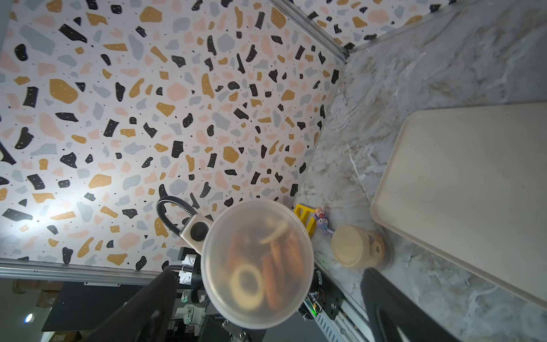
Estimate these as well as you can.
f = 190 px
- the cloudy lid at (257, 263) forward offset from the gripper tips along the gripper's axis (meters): 0.036
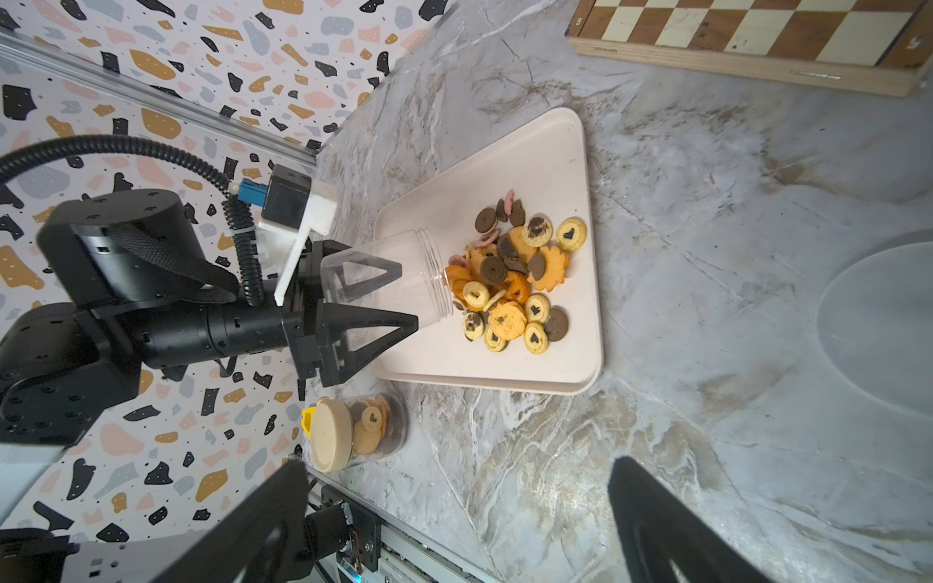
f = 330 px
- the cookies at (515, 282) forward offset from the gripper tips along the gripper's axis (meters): 0.246
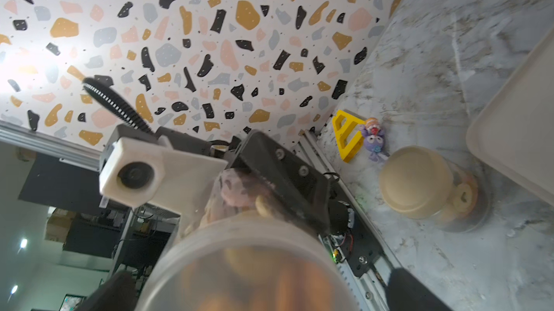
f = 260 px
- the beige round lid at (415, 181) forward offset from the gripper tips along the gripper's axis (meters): 0.192
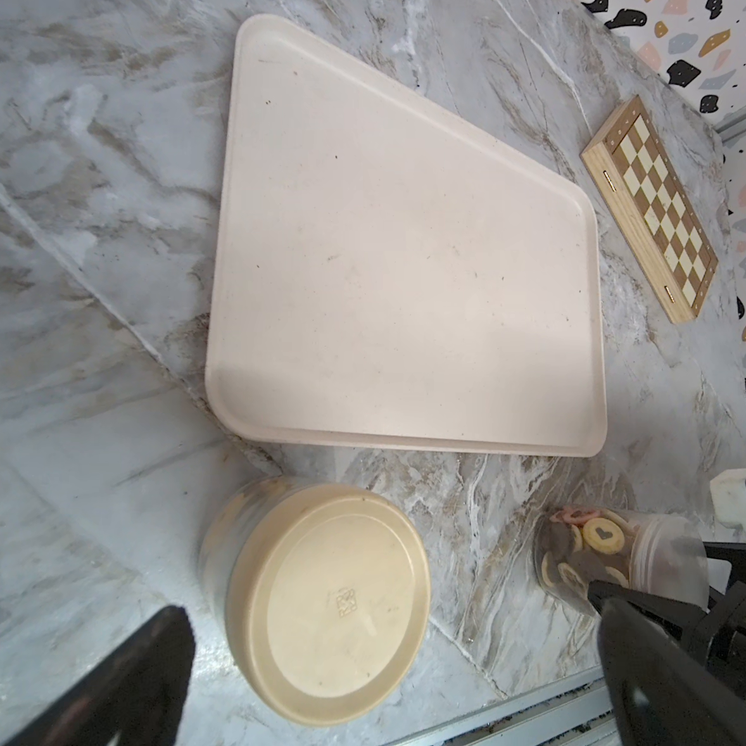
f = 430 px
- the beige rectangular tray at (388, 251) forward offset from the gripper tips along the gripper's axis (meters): 0.265
